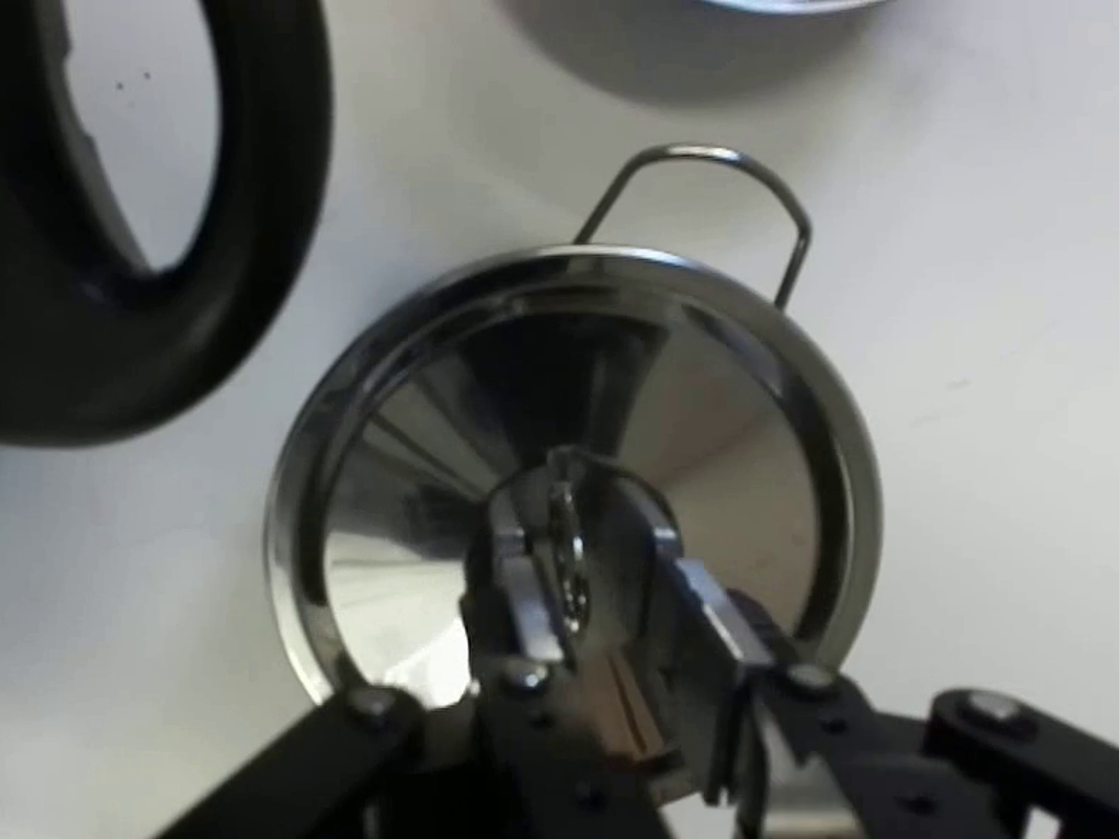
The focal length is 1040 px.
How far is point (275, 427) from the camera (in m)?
0.23
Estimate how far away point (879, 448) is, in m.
0.23
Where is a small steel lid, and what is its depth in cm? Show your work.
Location: (587, 346)
Opposite edges: (283, 454), (847, 394)
Size in pixels = √((847 - 283)² + (454 - 394)²) = 567 px
Physical size ≈ 9.2 cm
Distance from the camera = focal length · physical size / size in pixels = 1040 · 9.2 / 567 = 16.9 cm
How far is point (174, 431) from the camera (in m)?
0.24
